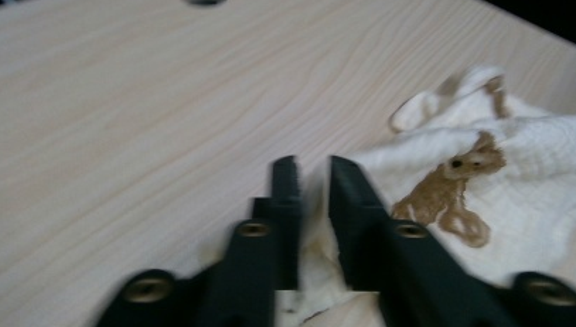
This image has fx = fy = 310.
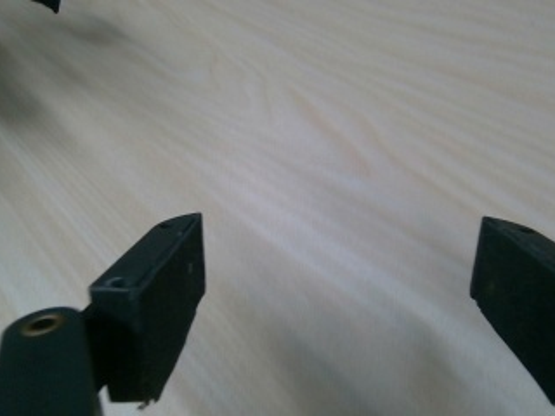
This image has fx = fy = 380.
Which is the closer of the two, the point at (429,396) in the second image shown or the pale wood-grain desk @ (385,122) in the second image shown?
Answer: point at (429,396) in the second image shown
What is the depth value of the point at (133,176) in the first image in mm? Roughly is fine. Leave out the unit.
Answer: 190
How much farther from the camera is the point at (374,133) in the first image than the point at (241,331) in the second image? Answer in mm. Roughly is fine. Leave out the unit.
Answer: 102
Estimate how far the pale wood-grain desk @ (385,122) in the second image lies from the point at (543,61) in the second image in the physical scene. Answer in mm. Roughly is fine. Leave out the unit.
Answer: 97
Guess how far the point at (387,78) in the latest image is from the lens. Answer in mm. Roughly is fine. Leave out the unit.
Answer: 193
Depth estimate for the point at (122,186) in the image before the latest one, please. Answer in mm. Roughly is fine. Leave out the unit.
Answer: 186
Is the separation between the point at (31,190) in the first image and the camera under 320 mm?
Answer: Yes.
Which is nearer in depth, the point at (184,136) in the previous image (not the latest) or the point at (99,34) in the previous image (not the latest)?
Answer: point at (184,136) in the previous image (not the latest)
